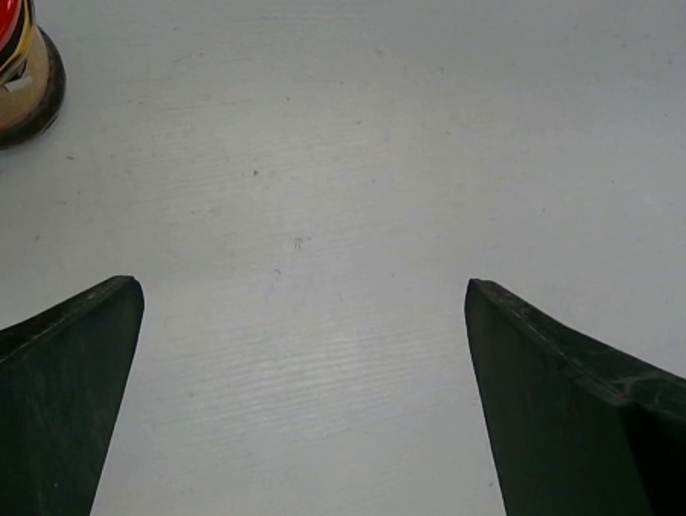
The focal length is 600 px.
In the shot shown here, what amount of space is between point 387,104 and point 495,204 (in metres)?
0.09

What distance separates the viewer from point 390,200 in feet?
1.15

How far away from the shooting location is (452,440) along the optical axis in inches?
14.46

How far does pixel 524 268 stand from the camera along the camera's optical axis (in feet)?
1.25

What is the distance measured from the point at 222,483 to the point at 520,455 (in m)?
0.25

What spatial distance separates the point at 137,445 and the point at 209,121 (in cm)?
17.3

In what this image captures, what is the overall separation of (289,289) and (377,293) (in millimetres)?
53

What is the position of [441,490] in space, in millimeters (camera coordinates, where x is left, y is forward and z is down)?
(-59, 366, 139)

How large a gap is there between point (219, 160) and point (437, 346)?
16.7 centimetres

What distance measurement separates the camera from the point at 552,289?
388mm

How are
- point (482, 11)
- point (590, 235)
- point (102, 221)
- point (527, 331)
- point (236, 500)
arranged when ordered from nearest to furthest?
point (527, 331) → point (102, 221) → point (236, 500) → point (482, 11) → point (590, 235)

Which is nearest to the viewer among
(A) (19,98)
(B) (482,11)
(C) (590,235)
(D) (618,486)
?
(D) (618,486)

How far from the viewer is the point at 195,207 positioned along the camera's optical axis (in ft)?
1.03

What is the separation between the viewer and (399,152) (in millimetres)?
352

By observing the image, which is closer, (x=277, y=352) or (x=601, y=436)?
(x=601, y=436)

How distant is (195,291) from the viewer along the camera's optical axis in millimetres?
316

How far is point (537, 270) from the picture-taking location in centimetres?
38.5

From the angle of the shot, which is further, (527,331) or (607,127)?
(607,127)

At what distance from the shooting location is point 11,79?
0.661 feet

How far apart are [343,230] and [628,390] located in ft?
0.87

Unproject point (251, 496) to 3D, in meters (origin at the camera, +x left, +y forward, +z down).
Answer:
(0.050, 0.328, 0.129)

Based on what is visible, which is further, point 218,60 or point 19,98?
point 218,60

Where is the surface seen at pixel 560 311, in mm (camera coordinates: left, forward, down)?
(-140, 391, 34)
